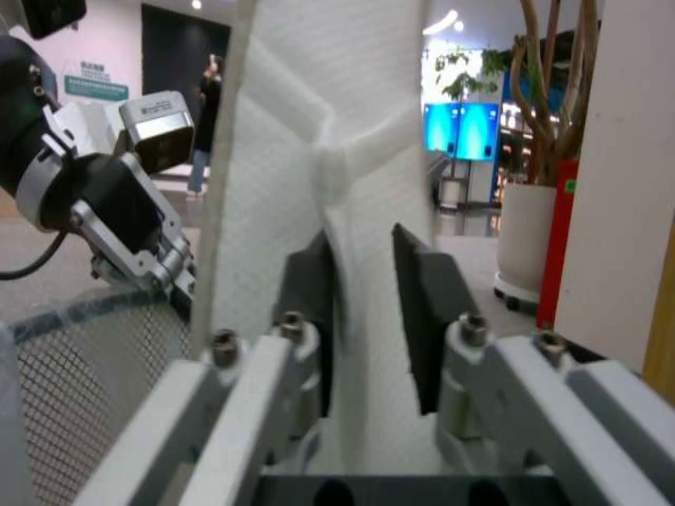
**Question:** The spot at (590, 146) nearer to the lens than the spot at (476, 254)? Format: JSON
**Answer:** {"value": true}

**Question:** The spot at (582, 265) nearer to the lens than the spot at (516, 233)? Format: JSON
**Answer:** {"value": true}

**Question:** The spot at (647, 267) nearer to the lens than the spot at (555, 317)? Format: JSON
**Answer:** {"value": true}

**Question:** How far does the spot at (596, 318) lie from the point of view of this shot in cm? Format: JSON
**Answer:** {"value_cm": 116}

